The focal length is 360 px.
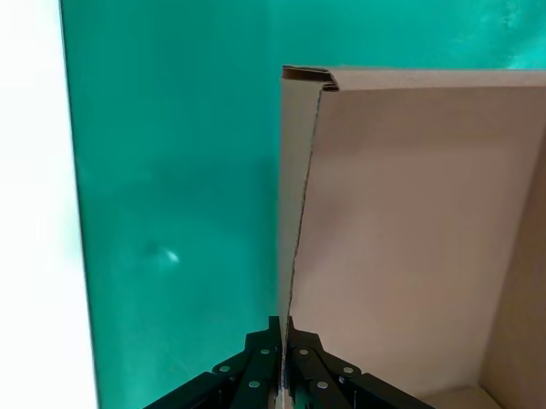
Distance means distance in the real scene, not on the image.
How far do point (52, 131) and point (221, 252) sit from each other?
0.12m

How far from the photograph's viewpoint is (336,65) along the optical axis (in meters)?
0.26

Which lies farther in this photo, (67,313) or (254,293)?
(254,293)

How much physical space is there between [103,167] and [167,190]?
0.125 ft

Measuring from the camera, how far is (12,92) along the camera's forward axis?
0.17 meters

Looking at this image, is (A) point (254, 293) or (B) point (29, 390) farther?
(A) point (254, 293)

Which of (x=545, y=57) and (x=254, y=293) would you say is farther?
(x=545, y=57)

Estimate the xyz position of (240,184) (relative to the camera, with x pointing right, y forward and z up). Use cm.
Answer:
(-2.2, 23.9, 1.3)

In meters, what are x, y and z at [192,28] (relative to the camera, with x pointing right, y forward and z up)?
(-0.047, 0.208, 0.104)

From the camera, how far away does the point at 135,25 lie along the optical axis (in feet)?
0.64

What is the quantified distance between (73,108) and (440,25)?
0.28 m

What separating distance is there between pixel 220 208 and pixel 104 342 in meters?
0.11

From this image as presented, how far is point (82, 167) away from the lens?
194mm

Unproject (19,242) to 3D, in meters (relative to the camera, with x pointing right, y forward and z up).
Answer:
(-0.134, 0.186, -0.020)

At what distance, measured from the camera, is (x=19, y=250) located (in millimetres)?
187

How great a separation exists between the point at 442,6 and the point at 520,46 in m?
0.09

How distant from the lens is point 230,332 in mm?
255

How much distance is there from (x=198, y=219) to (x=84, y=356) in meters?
0.10

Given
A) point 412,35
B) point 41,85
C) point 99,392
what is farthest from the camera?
point 412,35

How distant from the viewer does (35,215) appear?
0.19 metres

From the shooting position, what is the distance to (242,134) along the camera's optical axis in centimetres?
23.3

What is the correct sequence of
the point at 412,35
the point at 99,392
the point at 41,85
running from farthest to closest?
the point at 412,35 > the point at 99,392 > the point at 41,85

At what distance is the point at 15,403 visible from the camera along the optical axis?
0.20 m
